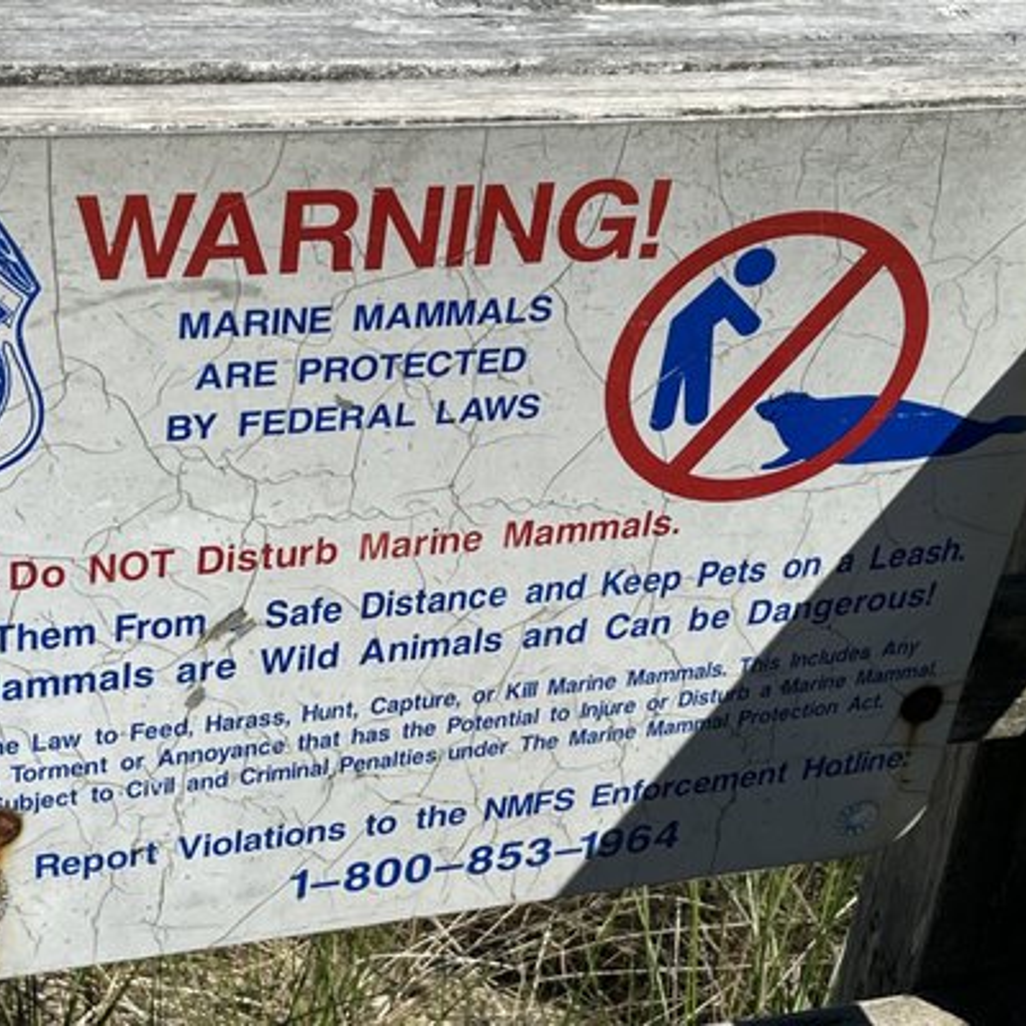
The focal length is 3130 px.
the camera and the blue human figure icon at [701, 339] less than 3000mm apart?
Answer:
yes
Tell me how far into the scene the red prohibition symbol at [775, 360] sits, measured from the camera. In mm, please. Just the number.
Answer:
1081
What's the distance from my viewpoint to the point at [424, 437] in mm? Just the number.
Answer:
1045
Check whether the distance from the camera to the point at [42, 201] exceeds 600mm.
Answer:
yes
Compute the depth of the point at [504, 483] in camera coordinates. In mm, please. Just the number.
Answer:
1066
